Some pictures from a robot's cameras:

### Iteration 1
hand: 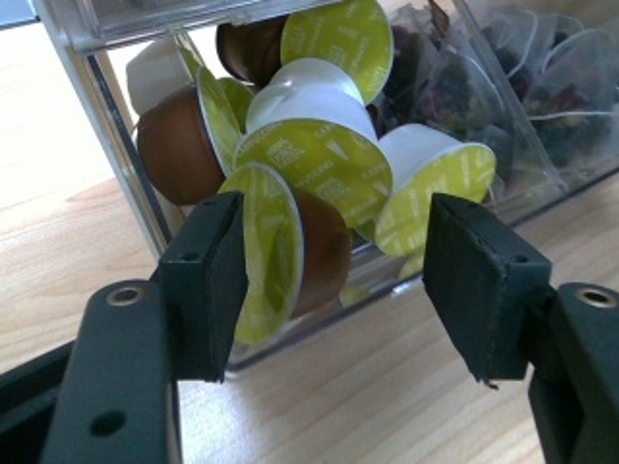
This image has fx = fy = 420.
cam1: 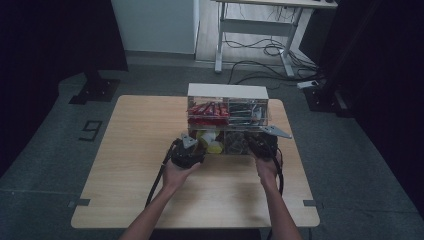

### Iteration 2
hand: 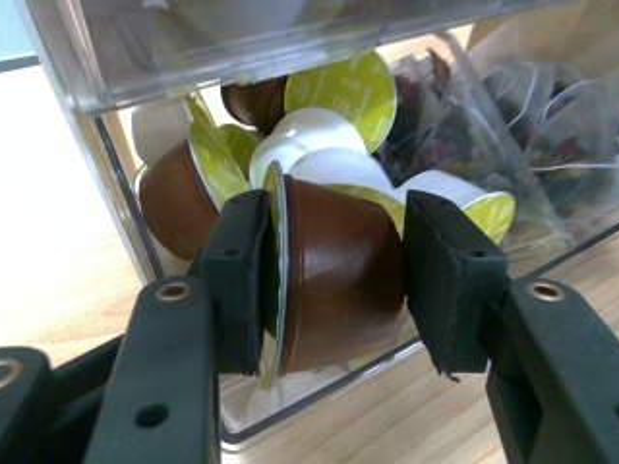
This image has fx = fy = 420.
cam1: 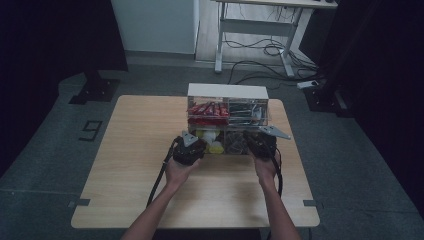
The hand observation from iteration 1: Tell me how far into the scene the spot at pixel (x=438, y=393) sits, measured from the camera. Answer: about 7.0 in
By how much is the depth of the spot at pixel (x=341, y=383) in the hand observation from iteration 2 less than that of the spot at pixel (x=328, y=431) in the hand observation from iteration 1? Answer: 2.5 in
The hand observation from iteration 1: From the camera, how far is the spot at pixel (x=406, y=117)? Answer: about 7.7 in
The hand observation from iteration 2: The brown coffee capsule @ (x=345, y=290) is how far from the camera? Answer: about 3.6 in
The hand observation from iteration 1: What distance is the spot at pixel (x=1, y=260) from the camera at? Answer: about 8.3 in
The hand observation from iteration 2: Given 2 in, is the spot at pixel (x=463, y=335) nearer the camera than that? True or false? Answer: false
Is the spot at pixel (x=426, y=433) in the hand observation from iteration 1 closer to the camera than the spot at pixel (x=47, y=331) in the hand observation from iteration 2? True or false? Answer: true
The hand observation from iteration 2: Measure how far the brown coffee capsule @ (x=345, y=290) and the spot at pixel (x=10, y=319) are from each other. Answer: about 7.4 in
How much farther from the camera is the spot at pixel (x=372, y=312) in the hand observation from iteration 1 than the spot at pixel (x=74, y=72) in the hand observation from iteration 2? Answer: 4.2 in
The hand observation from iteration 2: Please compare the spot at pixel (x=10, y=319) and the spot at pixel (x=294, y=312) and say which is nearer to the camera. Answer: the spot at pixel (x=294, y=312)
